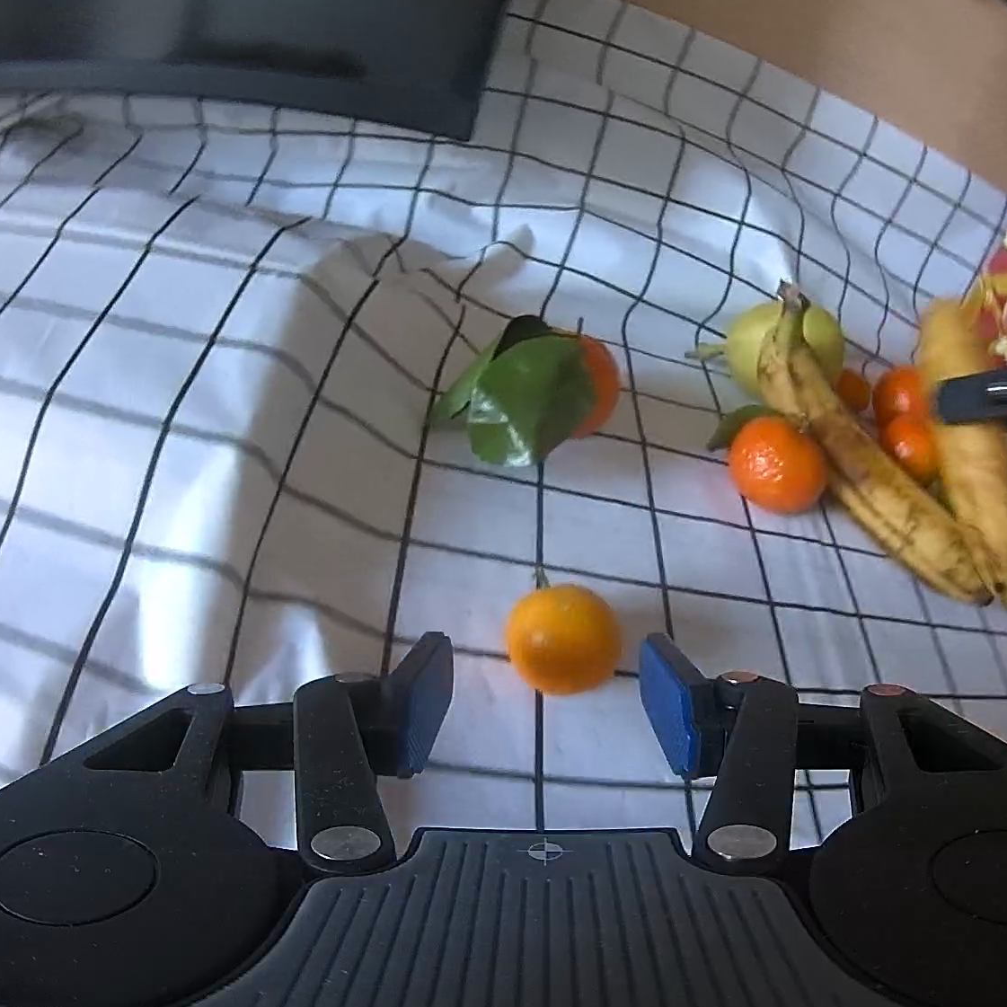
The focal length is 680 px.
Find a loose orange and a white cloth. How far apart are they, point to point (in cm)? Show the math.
Loose orange: pixel (564, 639), depth ≈ 18.5 cm
White cloth: pixel (137, 396), depth ≈ 18.5 cm
Difference across the image ≈ 15.2 cm
Depth difference = 18.5 − 18.5 = 0.0 cm
Straight-line distance = √(difference across the image² + depth difference²) = √(15.2² + 0.0²) = 15.2 cm
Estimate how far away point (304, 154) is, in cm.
33.5
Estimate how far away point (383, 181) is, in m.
0.334
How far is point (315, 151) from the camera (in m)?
0.336
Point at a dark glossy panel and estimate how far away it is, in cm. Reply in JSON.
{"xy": [200, 1], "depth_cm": 21.0}
